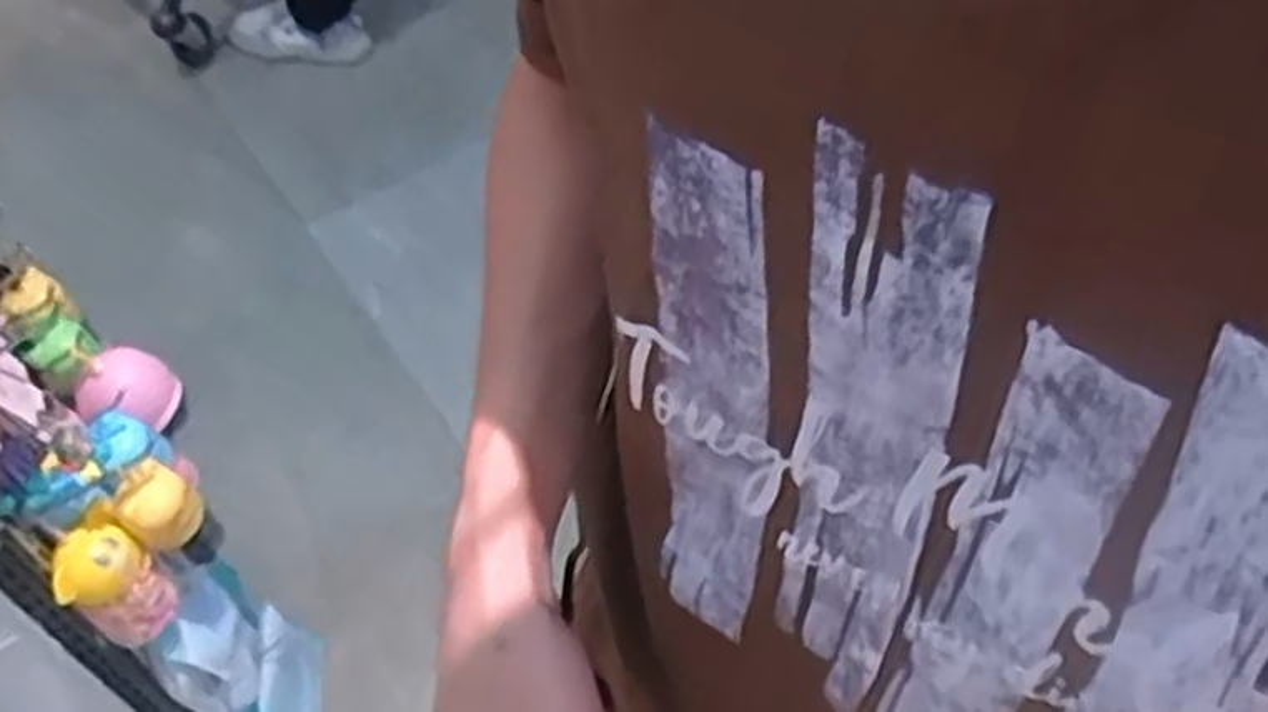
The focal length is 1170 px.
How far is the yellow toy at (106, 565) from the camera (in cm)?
84.0
